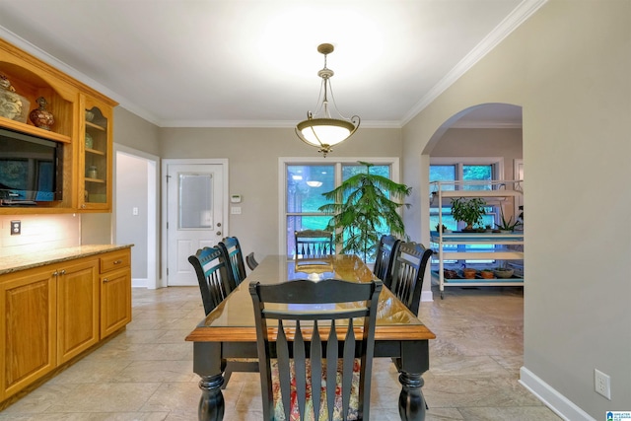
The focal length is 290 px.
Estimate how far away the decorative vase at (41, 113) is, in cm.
239.6
